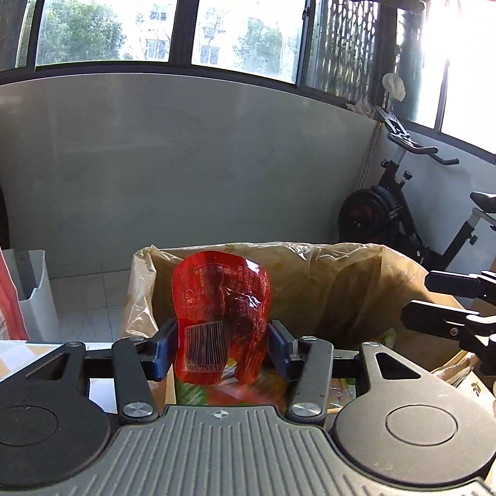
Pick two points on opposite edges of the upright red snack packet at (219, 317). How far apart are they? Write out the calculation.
True size ~ 4.5 cm
Opposite edges: (176, 318), (268, 317)
Size in the image = sqrt((268 - 176)**2 + (318 - 317)**2) = 92 px
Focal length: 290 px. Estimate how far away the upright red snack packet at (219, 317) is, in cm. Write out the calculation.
Depth = focal length * true size / size in the image = 290 * 4.5 / 92 = 14.2 cm
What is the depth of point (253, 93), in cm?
123.0
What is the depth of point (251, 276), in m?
0.145
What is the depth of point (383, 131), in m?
1.561
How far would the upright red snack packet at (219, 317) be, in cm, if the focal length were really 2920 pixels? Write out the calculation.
Depth = focal length * true size / size in the image = 2920 * 4.5 / 92 = 142.8 cm
